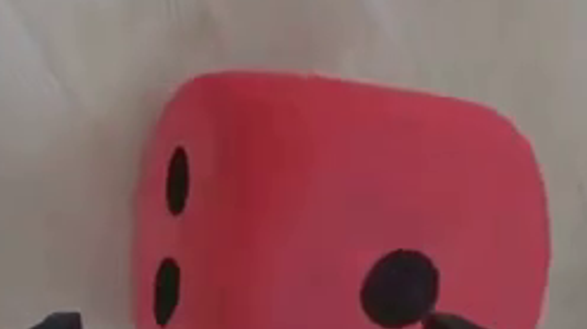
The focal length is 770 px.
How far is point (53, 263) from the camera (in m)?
0.221
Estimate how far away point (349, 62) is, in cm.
23.9
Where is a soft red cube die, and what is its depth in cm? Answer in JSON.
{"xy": [339, 259], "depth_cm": 15.6}
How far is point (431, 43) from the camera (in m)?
0.247
